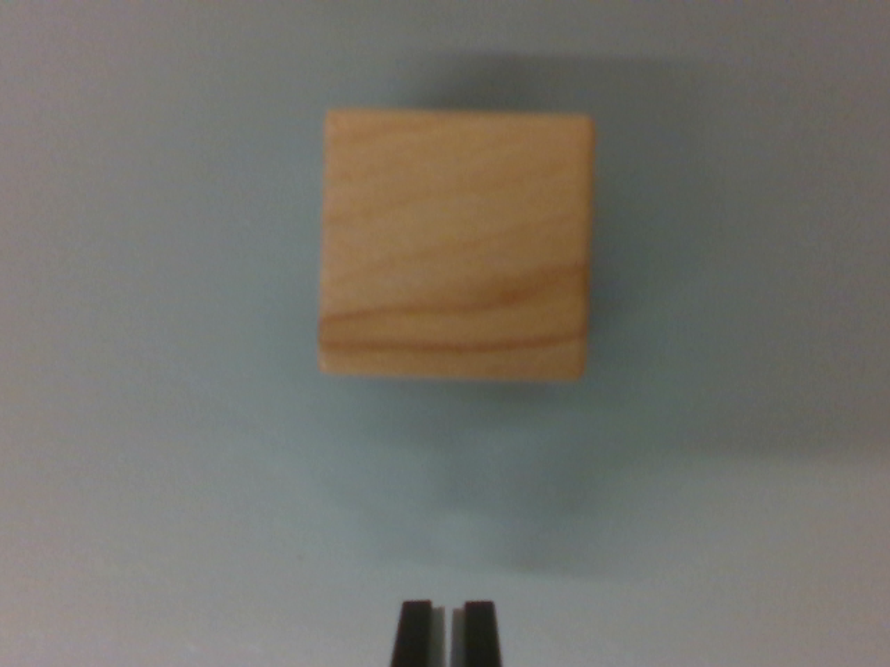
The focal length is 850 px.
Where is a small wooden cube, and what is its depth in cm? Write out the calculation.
Position in the image: (459, 216)
Edges: (323, 241), (589, 248)
Apparent size = sqrt((589 - 323)^2 + (248 - 241)^2) = 266 px
Real size ≈ 4.3 cm
Depth = focal length * real size / apparent size = 850 * 4.3 / 266 = 13.7 cm
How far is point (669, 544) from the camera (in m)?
0.185
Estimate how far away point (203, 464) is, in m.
0.184
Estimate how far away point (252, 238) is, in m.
0.181
